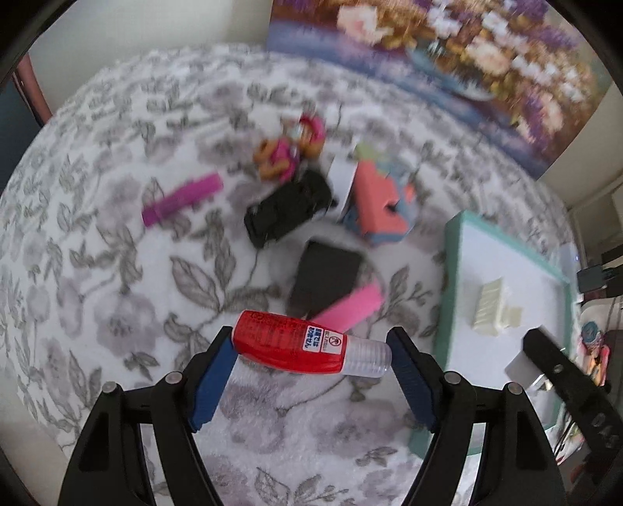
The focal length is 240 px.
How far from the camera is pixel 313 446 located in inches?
5.88

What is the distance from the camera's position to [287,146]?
19.5 centimetres

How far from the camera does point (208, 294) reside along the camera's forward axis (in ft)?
0.566

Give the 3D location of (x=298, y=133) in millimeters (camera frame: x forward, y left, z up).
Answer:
(193, 11, 122)

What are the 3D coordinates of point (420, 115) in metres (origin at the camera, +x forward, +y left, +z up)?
(0.280, -0.167, 0.231)

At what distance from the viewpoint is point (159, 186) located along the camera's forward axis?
0.626 feet

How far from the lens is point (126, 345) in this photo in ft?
0.485

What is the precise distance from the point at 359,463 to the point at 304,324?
0.151 m

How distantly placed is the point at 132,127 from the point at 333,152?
0.875 ft

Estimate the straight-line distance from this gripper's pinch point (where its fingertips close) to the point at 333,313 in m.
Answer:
0.016

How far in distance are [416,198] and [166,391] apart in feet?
0.844

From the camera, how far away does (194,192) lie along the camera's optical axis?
0.185 meters

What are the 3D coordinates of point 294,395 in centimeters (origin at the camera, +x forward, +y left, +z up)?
(16.1, 1.2, -9.6)

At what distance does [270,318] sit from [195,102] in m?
0.298

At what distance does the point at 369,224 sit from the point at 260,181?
0.355ft

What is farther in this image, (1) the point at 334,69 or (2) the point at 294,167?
(1) the point at 334,69

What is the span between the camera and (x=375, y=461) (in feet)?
0.490

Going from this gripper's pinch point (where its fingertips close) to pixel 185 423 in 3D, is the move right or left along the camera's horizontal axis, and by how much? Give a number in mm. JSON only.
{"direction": "left", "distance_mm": 39}

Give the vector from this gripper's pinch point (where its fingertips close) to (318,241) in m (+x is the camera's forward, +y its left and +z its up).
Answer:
(0.038, -0.006, 0.053)

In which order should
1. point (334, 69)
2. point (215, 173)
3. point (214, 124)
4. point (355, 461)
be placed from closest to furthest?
point (355, 461) → point (215, 173) → point (214, 124) → point (334, 69)

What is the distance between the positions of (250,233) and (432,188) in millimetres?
203

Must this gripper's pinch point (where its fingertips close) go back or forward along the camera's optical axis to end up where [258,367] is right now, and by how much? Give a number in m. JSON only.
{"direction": "forward", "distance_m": 0.033}

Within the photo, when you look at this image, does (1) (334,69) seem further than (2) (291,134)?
Yes

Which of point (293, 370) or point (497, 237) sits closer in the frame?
point (293, 370)

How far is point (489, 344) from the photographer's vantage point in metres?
0.191

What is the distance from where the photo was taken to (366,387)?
16.9 centimetres

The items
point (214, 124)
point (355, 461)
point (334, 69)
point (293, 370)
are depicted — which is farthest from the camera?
point (334, 69)
